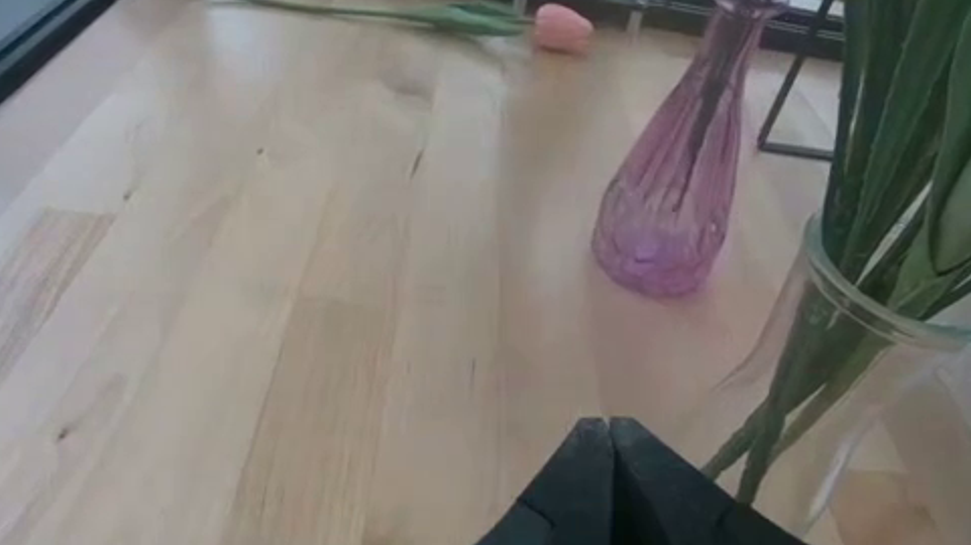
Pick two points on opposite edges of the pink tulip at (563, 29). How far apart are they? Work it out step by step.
Real size ~ 4.4 cm
Edge pixels: (536, 24), (589, 34)
Size in pixels = sqrt((589 - 536)**2 + (34 - 24)**2) = 54 px
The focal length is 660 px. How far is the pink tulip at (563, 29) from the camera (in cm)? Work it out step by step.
Distance = focal length * real size / size in pixels = 660 * 4.4 / 54 = 53.8 cm
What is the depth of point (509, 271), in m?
0.34
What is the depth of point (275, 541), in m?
0.22
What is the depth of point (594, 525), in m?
0.07
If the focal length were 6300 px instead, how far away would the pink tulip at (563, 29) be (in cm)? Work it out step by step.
Distance = focal length * real size / size in pixels = 6300 * 4.4 / 54 = 513.3 cm
